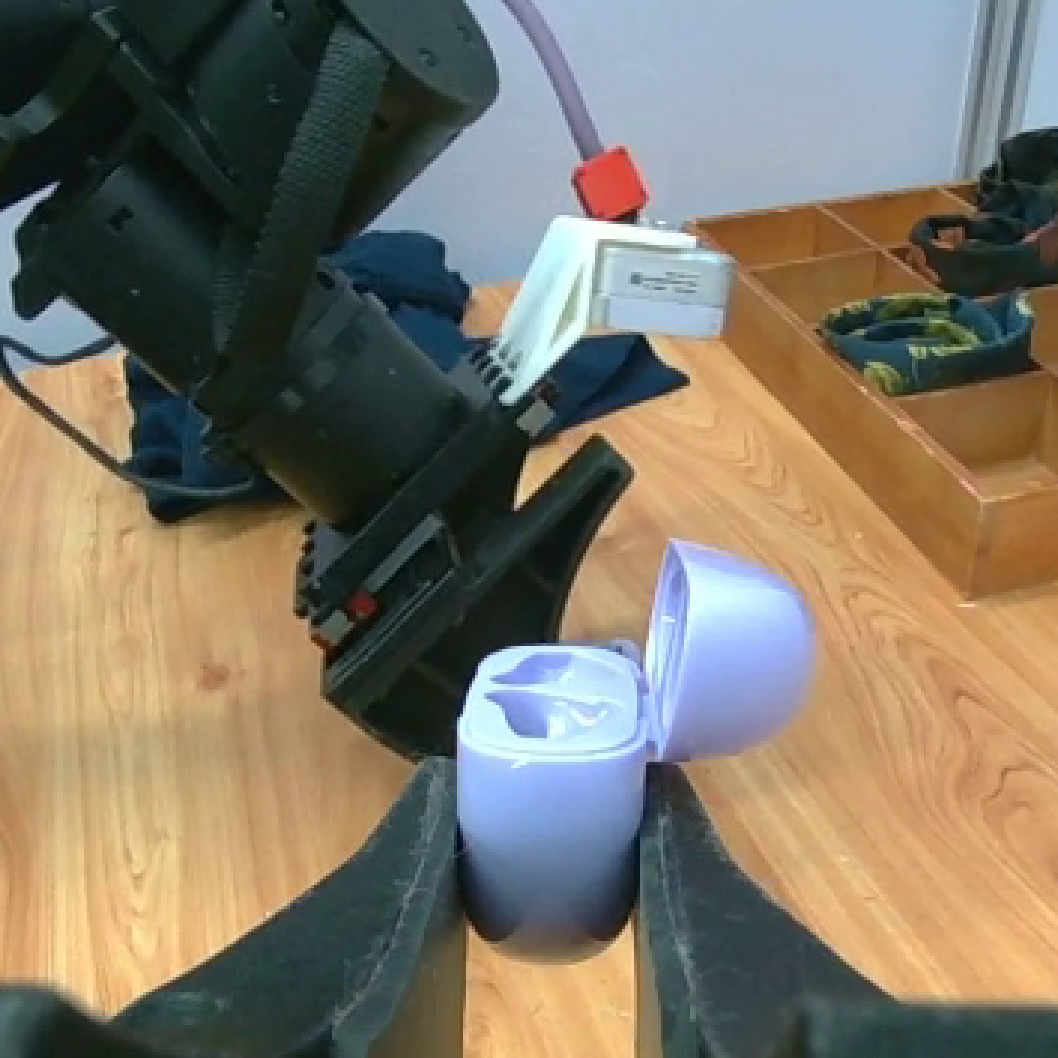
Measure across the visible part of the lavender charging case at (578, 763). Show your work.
True size ≈ 4.6 cm
Opposite edges: (467, 900), (742, 561)
Apparent size = √((742 − 467)² + (900 − 561)²) = 437 px
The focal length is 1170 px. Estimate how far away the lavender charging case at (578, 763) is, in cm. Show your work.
Depth = focal length × true size / apparent size = 1170 × 4.6 / 437 = 12.3 cm
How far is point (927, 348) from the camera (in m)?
0.518
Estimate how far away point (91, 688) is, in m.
0.455
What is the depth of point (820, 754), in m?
0.412
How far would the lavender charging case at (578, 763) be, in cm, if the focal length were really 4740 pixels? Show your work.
Depth = focal length × true size / apparent size = 4740 × 4.6 / 437 = 49.9 cm
